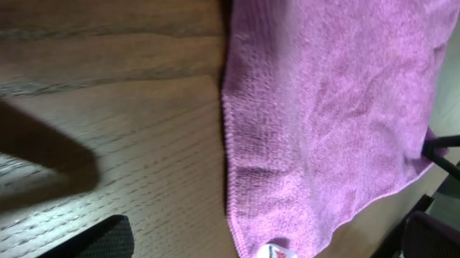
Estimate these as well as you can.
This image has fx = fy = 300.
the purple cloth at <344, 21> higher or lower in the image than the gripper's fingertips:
higher
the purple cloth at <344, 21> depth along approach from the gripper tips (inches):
3.9
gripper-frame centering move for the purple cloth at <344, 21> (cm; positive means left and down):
[-4.5, -5.1]
